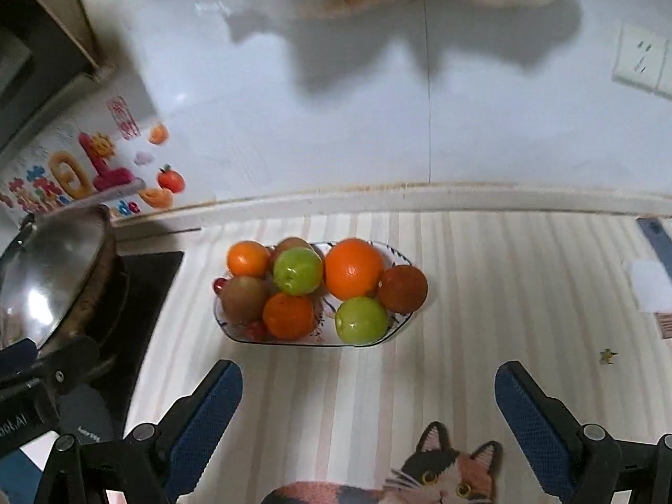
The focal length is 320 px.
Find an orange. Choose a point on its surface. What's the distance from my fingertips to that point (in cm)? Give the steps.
Where the fingertips would meet: at (369, 362), depth ≈ 12.9 cm
Orange: at (353, 263), depth ≈ 36.4 cm
Ahead = object depth - fingertip depth = 36.4 - 12.9 = 23.5 cm
Right of the fingertips ≈ -1.6 cm
Down from the fingertips ≈ -4.7 cm
Total distance = √(ahead² + right² + down²) = √(23.5² + (-1.6)² + (-4.7)²) = 24.0 cm
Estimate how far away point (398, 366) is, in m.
0.36
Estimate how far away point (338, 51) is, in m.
0.32
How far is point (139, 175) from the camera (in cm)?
46.9
